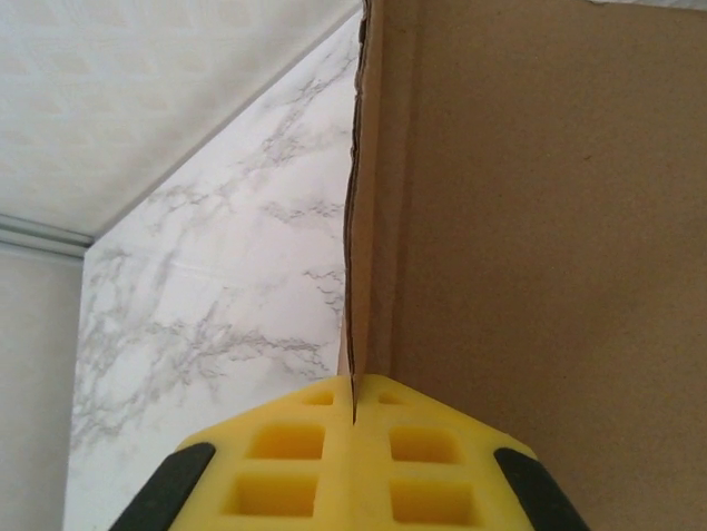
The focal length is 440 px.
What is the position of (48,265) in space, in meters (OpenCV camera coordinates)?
(-0.421, 0.000, 0.593)

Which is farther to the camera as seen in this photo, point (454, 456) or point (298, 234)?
point (298, 234)

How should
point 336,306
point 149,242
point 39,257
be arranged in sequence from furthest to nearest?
1. point 39,257
2. point 149,242
3. point 336,306

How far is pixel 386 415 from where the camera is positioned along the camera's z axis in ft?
0.241

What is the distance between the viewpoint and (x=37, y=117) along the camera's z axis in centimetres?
41.1

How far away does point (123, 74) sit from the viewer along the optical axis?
1.253ft

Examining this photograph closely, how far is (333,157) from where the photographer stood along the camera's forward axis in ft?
1.026

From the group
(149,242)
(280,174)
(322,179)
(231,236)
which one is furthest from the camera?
(149,242)

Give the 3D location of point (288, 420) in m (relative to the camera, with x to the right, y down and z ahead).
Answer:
(-0.011, 0.025, 0.071)

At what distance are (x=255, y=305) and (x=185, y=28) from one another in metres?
0.233

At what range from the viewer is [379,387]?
3.32 inches

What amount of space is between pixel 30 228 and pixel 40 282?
7.2 centimetres

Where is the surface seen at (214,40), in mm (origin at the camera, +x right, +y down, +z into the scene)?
(-118, -191, 367)

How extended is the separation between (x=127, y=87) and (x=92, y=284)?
270 millimetres

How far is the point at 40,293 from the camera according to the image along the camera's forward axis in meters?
0.576

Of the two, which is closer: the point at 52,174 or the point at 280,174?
the point at 280,174

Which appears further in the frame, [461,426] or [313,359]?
[313,359]

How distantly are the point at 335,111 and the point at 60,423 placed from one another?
1.679ft

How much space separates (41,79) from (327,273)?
0.314 metres

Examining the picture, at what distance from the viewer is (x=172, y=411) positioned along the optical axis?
37.6 centimetres

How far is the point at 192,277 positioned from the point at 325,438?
364 millimetres

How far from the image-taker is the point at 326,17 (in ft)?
1.166

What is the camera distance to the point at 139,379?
1.391ft
